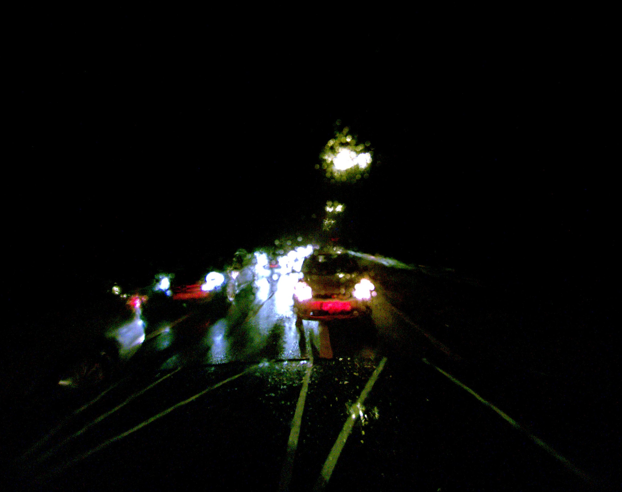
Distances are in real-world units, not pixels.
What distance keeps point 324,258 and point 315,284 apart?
1.38 metres

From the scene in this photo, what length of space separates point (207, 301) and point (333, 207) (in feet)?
158

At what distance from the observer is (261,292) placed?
27.2 ft

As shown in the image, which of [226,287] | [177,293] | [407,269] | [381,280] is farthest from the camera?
[381,280]

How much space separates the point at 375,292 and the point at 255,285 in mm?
4754

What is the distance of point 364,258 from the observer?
16.7 m

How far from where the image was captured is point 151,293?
17.6 ft

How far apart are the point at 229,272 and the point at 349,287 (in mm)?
3976

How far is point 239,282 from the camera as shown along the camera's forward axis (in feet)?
23.9

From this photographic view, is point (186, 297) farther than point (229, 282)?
No

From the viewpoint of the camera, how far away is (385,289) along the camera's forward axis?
25.6 ft

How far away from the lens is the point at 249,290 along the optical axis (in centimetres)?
888

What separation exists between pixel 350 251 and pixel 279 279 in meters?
14.4

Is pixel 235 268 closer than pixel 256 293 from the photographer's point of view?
Yes

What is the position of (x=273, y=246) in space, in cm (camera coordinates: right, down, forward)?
(-1083, -53, 6105)

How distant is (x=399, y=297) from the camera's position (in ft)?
21.6

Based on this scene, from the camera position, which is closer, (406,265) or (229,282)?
(229,282)

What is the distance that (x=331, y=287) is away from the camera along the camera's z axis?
4.32 meters

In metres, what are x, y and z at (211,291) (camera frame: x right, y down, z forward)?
(-2.67, 1.14, 5.82)

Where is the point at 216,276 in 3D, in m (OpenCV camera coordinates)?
(-2.65, 0.78, 6.06)

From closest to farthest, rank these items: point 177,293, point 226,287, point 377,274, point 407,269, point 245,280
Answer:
point 177,293 → point 226,287 → point 245,280 → point 407,269 → point 377,274

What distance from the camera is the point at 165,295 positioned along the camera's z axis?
5474mm

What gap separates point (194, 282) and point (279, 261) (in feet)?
26.4
